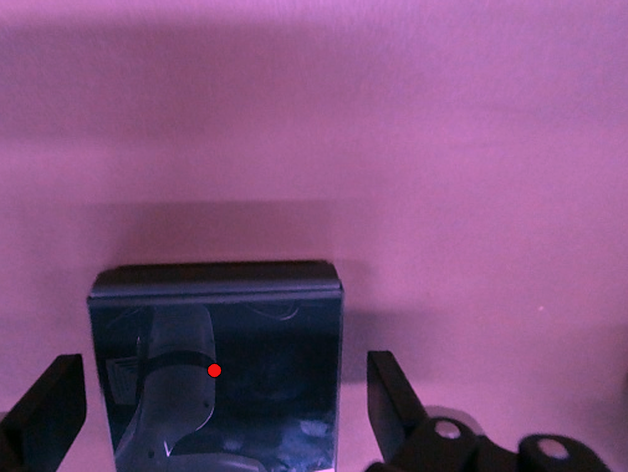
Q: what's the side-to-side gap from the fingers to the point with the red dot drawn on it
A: Left: 0.002 meters
